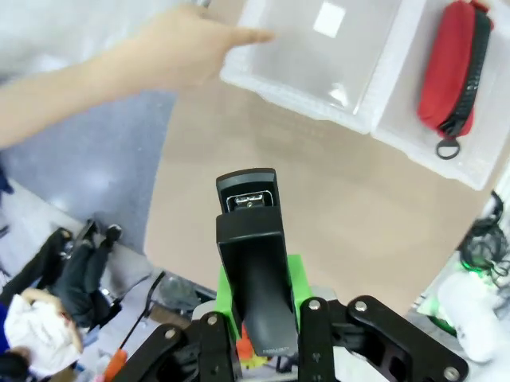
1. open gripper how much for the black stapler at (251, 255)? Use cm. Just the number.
2.6
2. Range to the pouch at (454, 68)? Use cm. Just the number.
29.1
